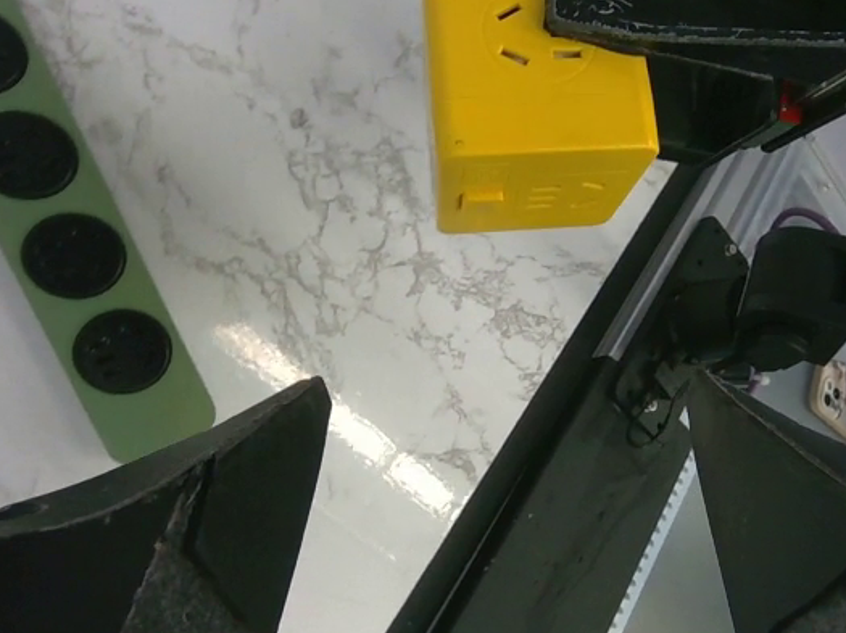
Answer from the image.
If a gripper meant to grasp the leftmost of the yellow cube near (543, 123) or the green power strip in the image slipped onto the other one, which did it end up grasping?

the yellow cube

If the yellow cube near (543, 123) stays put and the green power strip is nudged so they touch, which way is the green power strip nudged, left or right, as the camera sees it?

right

